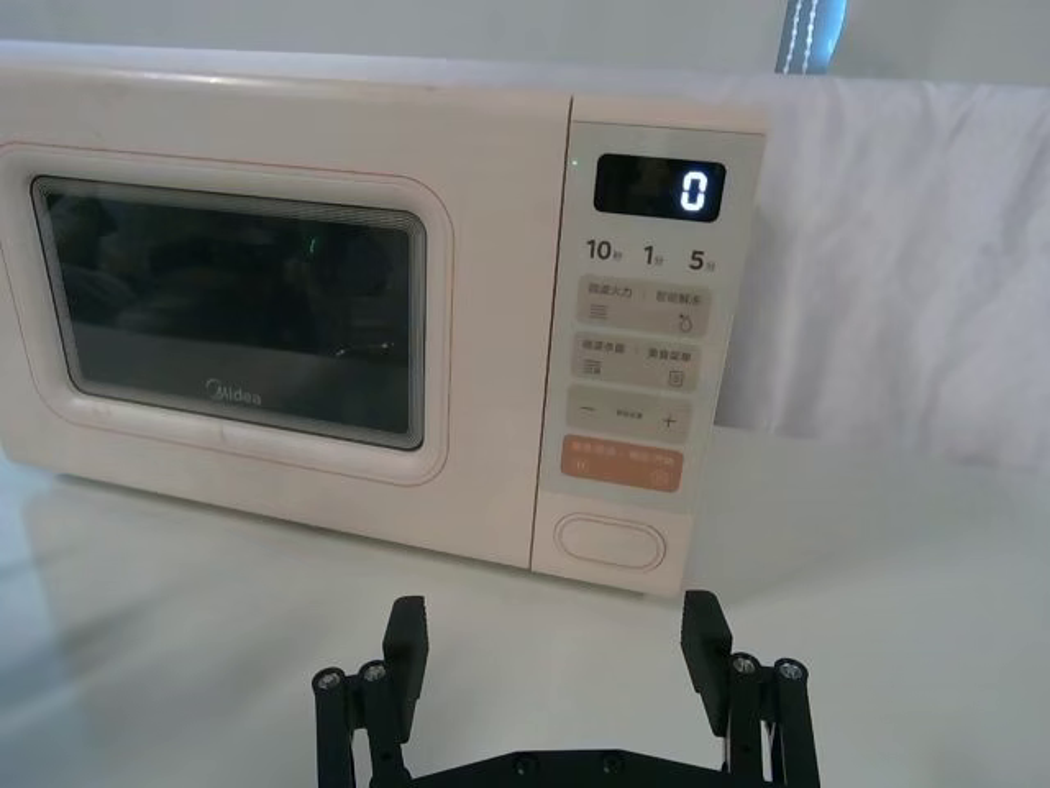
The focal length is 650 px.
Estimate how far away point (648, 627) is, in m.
0.341
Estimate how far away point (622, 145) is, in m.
0.266
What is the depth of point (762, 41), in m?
0.698
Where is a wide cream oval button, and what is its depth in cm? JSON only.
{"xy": [607, 539], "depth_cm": 33.6}
